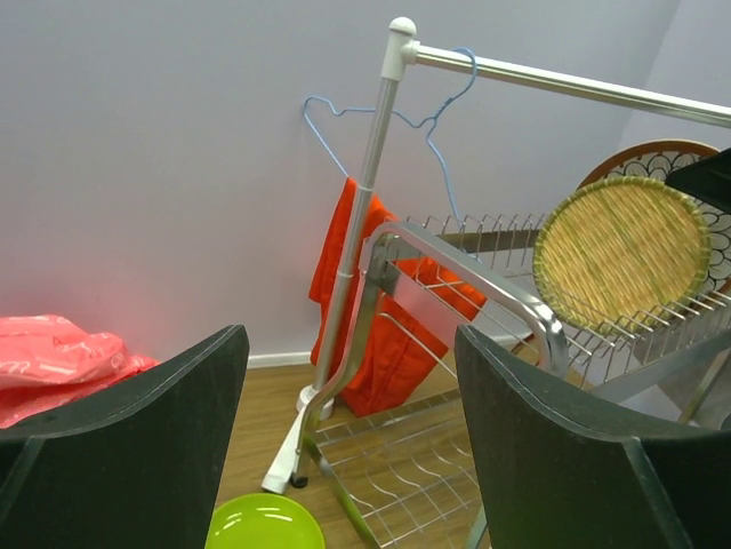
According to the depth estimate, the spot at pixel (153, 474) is 8.6 cm from the camera.
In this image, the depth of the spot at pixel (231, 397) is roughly 13.4 cm.
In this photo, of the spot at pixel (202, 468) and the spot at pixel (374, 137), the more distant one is the spot at pixel (374, 137).
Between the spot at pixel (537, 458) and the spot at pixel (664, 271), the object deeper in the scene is the spot at pixel (664, 271).
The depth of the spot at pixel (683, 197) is 44.5 cm.
